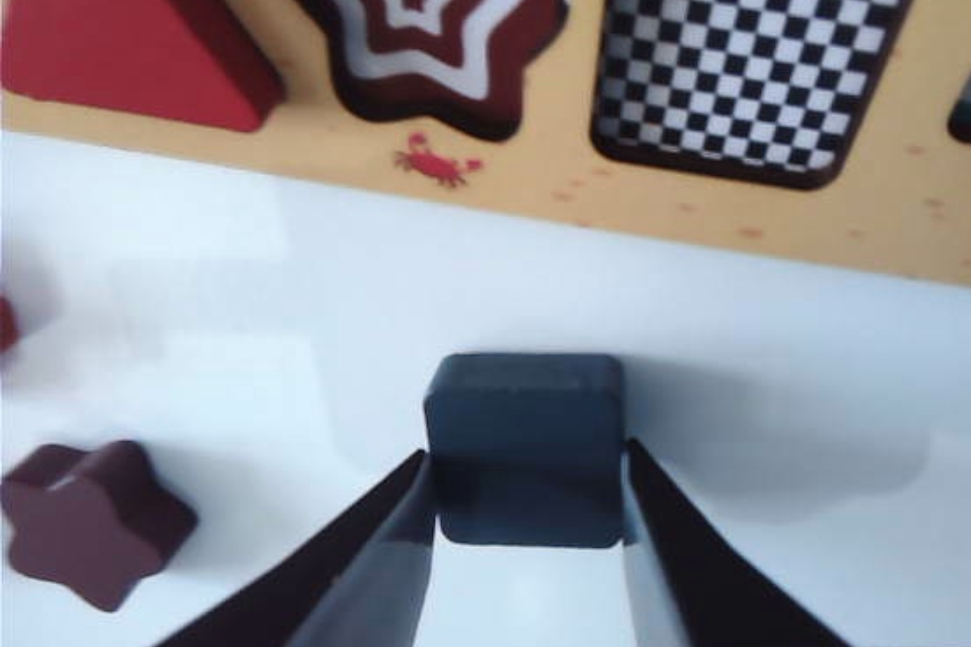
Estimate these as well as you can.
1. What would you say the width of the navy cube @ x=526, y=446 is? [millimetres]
About 30 mm, judging by the image.
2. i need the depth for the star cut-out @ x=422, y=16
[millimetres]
105 mm.
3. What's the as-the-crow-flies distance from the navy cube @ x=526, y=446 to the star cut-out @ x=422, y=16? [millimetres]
Best guess: 63 mm.
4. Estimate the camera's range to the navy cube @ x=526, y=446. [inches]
Maybe 4.8 in.
